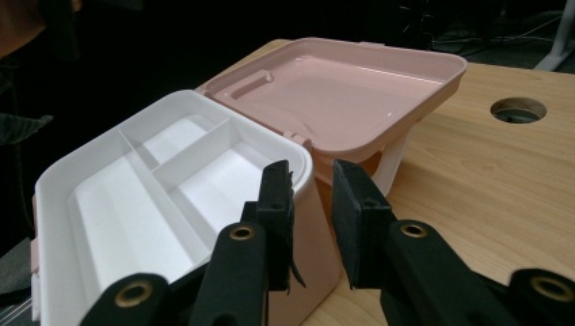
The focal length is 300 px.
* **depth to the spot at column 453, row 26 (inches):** 74.0
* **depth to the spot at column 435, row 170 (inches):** 11.9
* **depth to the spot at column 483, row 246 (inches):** 9.3
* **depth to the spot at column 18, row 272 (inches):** 46.0
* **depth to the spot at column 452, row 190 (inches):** 11.0
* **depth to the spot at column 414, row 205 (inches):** 11.0
